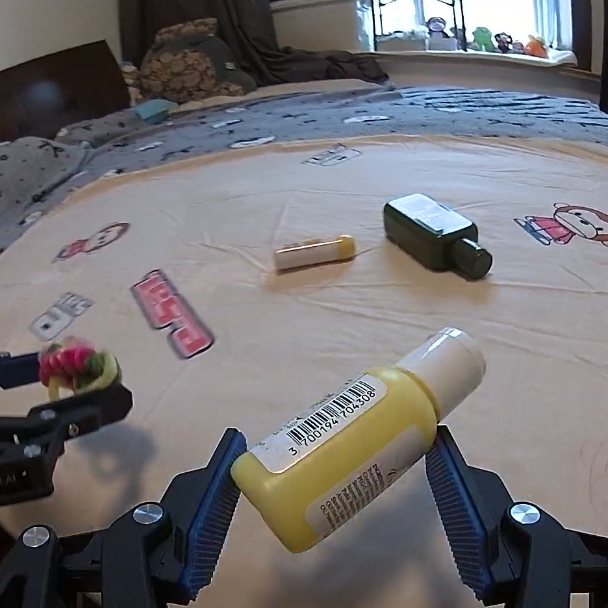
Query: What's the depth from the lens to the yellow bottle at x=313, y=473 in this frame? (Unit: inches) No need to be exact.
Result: Roughly 4in from the viewpoint.
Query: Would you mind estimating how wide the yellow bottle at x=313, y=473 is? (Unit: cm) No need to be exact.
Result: 3cm or so.
